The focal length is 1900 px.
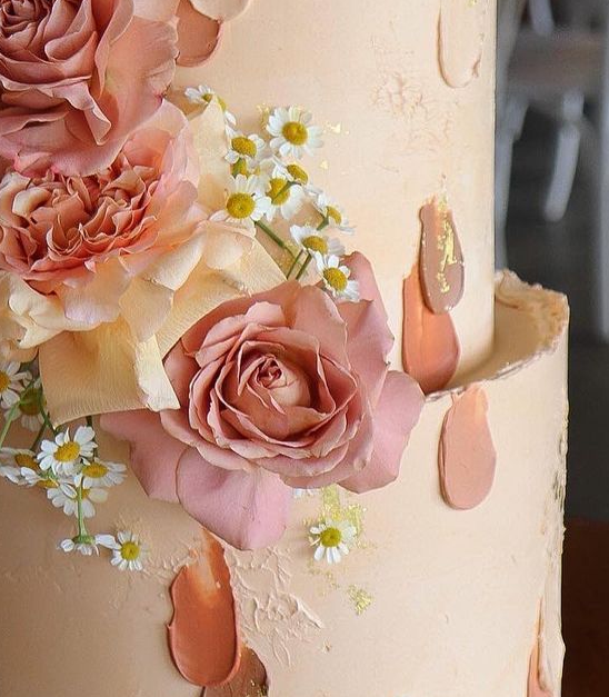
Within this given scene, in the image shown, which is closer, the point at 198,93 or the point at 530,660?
the point at 198,93

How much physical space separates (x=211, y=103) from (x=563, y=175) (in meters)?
3.48

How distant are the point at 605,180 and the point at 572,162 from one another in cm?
66

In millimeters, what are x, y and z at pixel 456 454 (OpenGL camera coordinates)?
(67, -46, -837)

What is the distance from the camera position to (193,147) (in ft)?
2.40

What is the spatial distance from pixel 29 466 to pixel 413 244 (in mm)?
192

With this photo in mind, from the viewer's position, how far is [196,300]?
0.73 metres

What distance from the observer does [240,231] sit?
726mm

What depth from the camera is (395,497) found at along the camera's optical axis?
0.82 metres

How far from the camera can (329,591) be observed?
0.82m

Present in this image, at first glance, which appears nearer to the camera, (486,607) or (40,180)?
(40,180)

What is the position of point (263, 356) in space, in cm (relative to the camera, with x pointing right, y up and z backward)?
(-2, 0, -74)

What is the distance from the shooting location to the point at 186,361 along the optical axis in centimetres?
75

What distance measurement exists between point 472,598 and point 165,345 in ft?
0.72

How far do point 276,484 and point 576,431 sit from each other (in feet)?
8.05

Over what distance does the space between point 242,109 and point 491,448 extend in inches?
7.6

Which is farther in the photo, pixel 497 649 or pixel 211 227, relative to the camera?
pixel 497 649

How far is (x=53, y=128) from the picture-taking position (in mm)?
711

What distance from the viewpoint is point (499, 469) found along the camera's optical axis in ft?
2.82

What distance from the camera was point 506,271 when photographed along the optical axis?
1.01 metres

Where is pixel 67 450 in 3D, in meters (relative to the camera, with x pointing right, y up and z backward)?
(-0.10, -0.04, -0.77)
